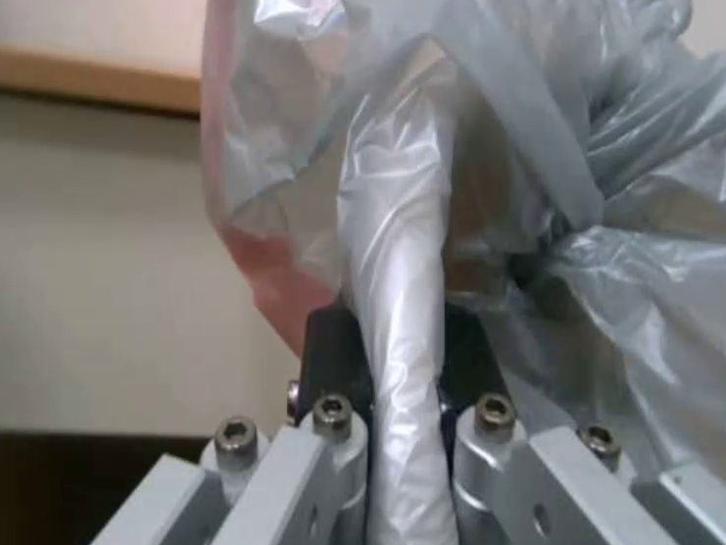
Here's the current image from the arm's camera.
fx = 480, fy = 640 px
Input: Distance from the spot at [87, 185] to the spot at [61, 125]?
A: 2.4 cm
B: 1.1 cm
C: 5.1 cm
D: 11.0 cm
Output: A
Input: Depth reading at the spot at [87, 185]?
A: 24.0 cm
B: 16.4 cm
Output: A
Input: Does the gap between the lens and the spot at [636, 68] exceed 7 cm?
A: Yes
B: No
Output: A
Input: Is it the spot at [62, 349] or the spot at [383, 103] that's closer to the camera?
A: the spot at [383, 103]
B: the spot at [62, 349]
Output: A
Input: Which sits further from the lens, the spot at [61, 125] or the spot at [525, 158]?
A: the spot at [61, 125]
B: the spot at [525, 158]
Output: A
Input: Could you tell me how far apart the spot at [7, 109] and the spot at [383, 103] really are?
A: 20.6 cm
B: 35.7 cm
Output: A
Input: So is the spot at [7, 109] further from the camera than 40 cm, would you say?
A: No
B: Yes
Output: A
